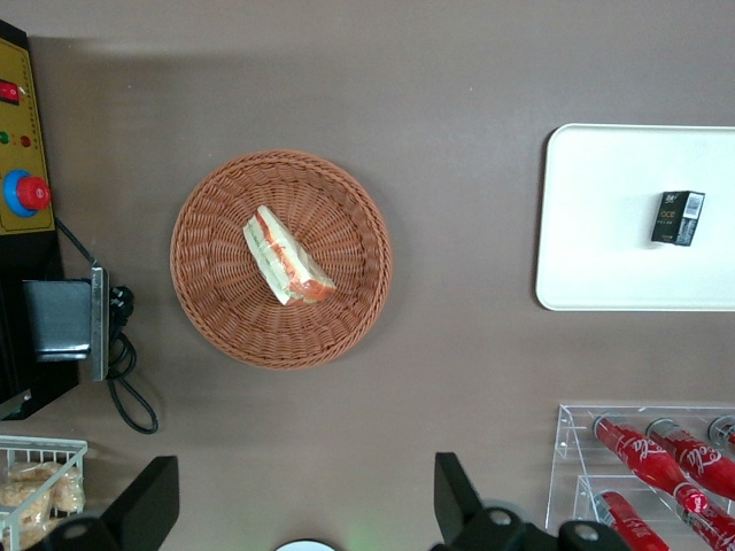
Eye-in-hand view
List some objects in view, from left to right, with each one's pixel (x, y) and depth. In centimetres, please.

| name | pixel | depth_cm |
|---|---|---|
| plastic-wrapped bread | [23, 489] | 63.3 |
| plastic-wrapped bread | [67, 495] | 63.9 |
| white plastic basket | [68, 454] | 67.2 |
| round wicker basket | [217, 282] | 62.9 |
| wrapped sandwich | [293, 277] | 53.9 |
| clear plastic bin | [583, 467] | 69.9 |
| white tray | [604, 185] | 63.6 |
| red bottle | [612, 509] | 63.3 |
| red bottle | [643, 457] | 57.7 |
| small black box | [679, 212] | 60.5 |
| red bottle | [705, 464] | 56.3 |

